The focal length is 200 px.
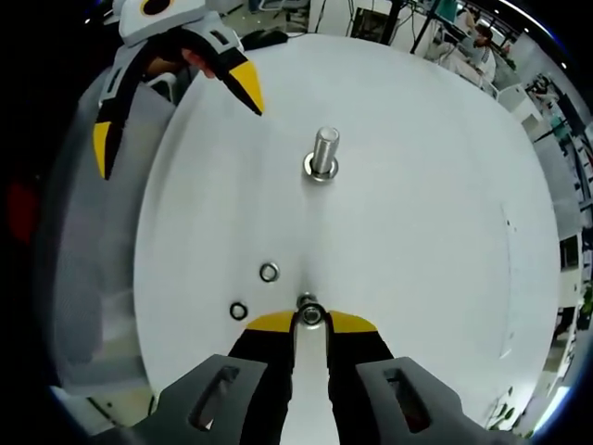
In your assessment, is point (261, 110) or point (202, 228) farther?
point (202, 228)

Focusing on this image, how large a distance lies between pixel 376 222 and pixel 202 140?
0.24 meters

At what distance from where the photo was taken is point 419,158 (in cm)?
22.2

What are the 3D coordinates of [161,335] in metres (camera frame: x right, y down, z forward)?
(-0.165, 0.126, 0.158)

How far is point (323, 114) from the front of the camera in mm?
230

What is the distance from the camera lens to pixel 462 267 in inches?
7.49

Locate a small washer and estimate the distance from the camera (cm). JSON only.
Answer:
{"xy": [310, 316], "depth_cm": 12.2}

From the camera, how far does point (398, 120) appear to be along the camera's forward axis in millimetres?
238

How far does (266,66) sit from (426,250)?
382 mm

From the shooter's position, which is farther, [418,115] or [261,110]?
[418,115]

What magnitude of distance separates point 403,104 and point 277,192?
0.852ft

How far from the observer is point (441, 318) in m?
0.17

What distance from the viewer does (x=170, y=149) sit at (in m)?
0.21

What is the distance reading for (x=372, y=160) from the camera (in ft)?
0.71

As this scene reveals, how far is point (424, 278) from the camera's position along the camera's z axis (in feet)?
0.61

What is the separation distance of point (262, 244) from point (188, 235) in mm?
85

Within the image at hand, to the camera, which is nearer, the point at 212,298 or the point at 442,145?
the point at 212,298

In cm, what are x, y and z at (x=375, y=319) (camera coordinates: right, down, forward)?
(7.3, 9.3, 17.4)
